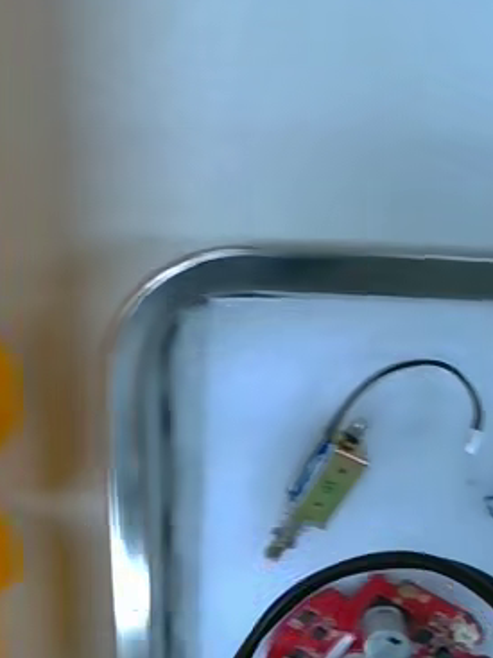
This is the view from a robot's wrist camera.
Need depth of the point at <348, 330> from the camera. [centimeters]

Looking through the camera, the point at <348, 330> is about 22.6 cm away.

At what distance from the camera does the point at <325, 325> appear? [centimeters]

From where the picture was taken, the point at <325, 325> is about 22.5 cm away.

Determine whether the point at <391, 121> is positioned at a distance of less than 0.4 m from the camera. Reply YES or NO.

YES

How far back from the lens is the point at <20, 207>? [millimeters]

From where the picture was taken, the point at <20, 207> is about 211 mm away.

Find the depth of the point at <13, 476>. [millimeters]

Measured from the camera, the point at <13, 476> is 241 mm away.

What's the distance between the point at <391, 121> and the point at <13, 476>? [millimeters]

The segment joining the point at <391, 121> and the point at <13, 476> has a length of 168 mm.

